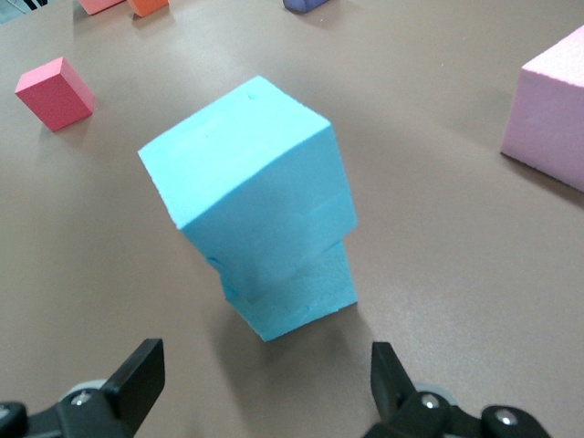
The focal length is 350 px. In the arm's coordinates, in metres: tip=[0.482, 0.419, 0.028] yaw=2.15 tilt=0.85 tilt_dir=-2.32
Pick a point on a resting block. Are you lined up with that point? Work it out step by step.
Resting block: pixel (544, 134)
Going straight down, the gripper lands at: (293, 373)
Gap right in the image: about 0.169 m
Gap up in the image: about 0.116 m
Image right, in the arm's axes = (cos(yaw), sin(yaw)) = (cos(2.15), sin(2.15)) = (-0.547, 0.837)
Image up, in the arm's axes = (-sin(yaw), cos(yaw)) = (-0.837, -0.547)
Move = gap right * image right + gap up * image up = 0.169 * (-0.547, 0.837) + 0.116 * (-0.837, -0.547) = (-0.190, 0.078) m
Target = tip + move = (0.482, 0.419) + (-0.190, 0.078) = (0.292, 0.497) m
Distance to move = sqrt((-0.190)^2 + 0.078^2) = 0.205 m
Lined up (within 0.02 m)? 0.205 >= 0.02, so no
